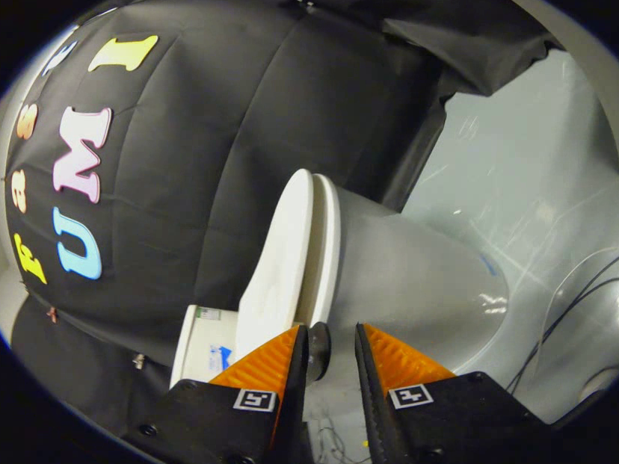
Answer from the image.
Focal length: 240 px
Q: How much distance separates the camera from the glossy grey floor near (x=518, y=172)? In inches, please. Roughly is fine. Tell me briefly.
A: 13 inches or so.
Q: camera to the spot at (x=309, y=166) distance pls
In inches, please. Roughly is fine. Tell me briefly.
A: Estimated at 27 inches.
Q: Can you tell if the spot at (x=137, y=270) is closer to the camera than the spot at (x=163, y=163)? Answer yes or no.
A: No
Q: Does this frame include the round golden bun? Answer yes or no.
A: No
